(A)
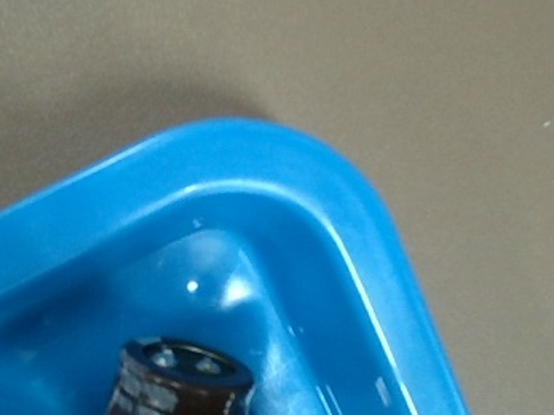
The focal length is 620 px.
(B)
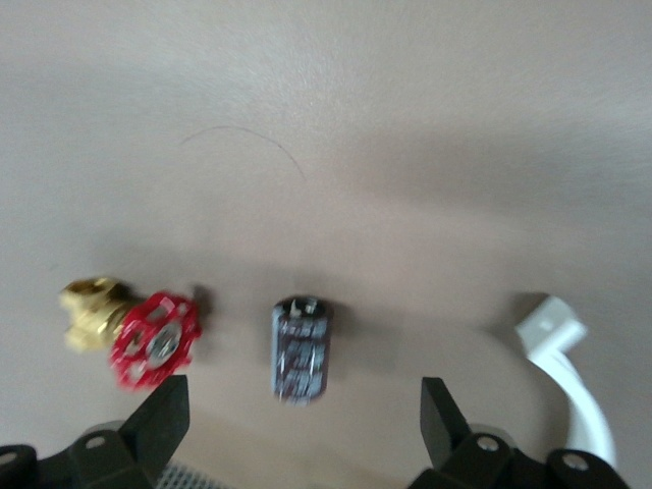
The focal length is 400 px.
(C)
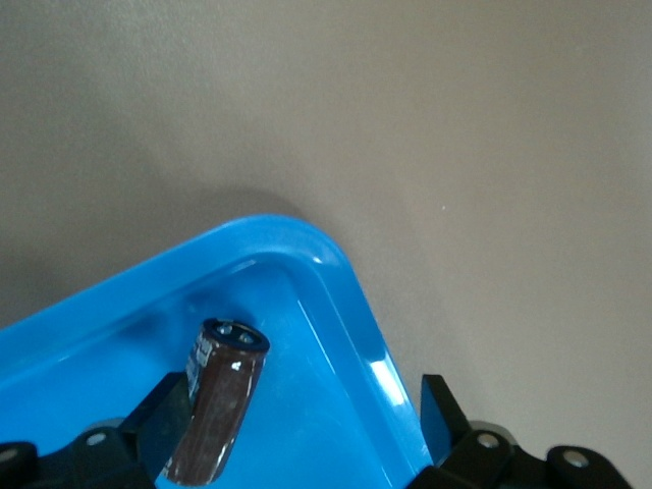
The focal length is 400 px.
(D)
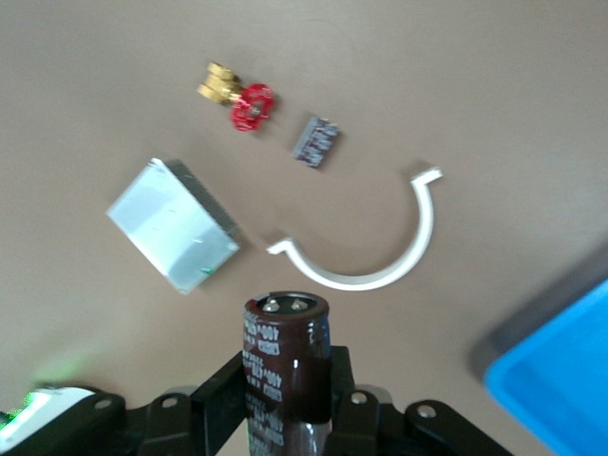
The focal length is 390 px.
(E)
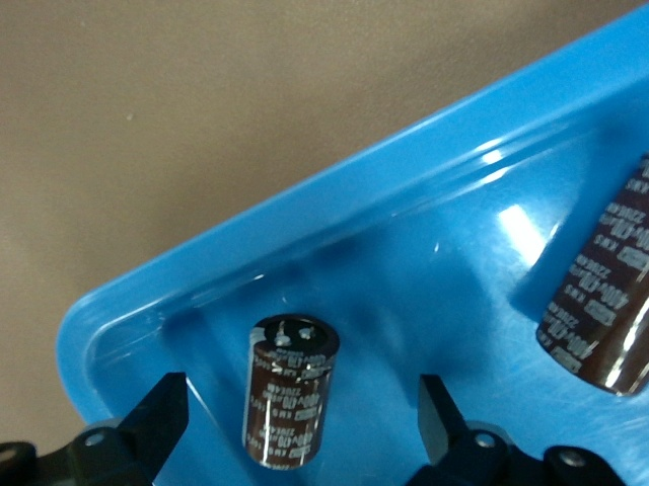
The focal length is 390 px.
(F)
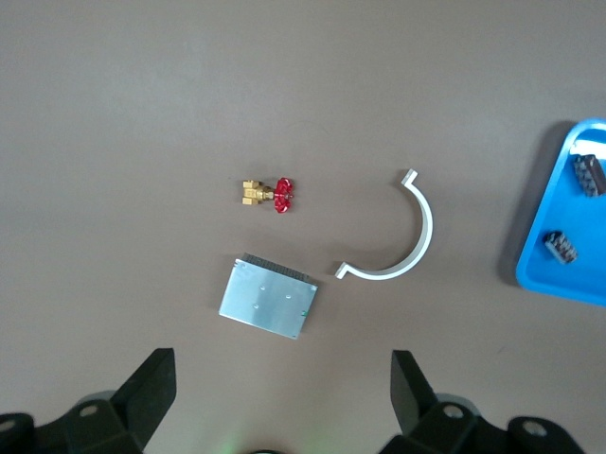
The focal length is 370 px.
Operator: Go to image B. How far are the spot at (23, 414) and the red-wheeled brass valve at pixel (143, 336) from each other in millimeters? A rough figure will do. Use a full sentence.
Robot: distance from the spot at (23, 414) to the red-wheeled brass valve at pixel (143, 336) is roughly 172mm
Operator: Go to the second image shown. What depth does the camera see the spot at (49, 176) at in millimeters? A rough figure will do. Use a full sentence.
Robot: The spot at (49, 176) has a depth from the camera of 212mm.
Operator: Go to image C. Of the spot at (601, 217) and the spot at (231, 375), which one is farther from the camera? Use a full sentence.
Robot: Between the spot at (231, 375) and the spot at (601, 217), the object deeper in the scene is the spot at (601, 217).
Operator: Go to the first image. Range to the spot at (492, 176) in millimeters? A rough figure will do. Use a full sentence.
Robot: The spot at (492, 176) lies at roughly 166mm from the camera.
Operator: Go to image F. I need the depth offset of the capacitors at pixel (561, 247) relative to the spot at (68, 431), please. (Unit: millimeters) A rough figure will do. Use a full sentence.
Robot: Seen from the camera, the capacitors at pixel (561, 247) lie further off than the spot at (68, 431) by about 451mm.
